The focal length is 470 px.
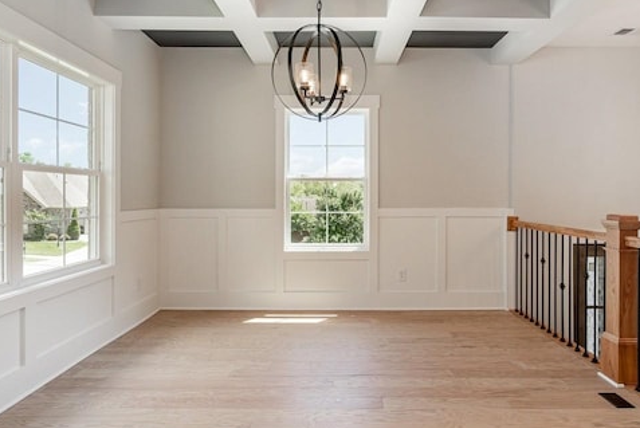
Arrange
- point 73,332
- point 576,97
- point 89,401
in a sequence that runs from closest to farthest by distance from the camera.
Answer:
point 89,401 < point 73,332 < point 576,97

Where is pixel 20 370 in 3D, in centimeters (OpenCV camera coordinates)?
(-170, 89, 276)

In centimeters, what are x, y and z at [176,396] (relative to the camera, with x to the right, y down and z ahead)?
(-83, 105, 277)

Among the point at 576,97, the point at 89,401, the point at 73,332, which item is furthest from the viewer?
the point at 576,97

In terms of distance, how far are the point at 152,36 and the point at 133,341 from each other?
2.79 m

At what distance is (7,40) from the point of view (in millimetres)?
2641

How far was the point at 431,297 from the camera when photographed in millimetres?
4768

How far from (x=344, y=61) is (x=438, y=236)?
2.04 metres

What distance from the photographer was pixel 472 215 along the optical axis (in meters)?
4.72

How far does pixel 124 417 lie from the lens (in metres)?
2.52

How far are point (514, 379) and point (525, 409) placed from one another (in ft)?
1.45

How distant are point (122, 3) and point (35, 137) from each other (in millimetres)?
1269

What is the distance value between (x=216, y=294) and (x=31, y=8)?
2962mm

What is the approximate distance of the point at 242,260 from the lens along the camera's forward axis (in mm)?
4821

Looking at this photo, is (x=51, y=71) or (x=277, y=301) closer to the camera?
(x=51, y=71)

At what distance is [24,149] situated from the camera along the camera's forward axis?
9.42ft

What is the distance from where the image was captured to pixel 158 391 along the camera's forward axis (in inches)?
112

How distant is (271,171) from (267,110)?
62cm

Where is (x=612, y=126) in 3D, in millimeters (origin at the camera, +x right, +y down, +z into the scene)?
(2988, -892, 4619)

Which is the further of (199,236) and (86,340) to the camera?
(199,236)

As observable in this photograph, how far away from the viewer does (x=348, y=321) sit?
171 inches

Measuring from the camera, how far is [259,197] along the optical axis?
480 centimetres
